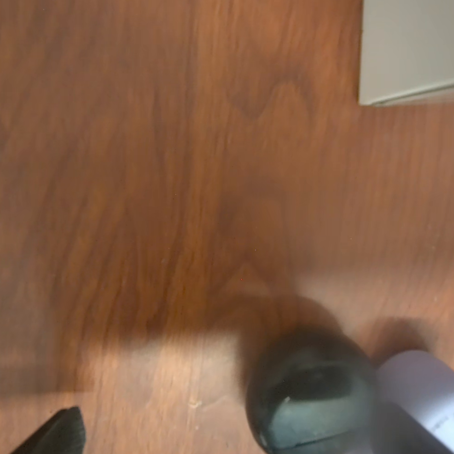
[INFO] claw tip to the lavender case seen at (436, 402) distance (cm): 7.2
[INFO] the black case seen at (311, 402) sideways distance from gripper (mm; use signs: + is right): 25
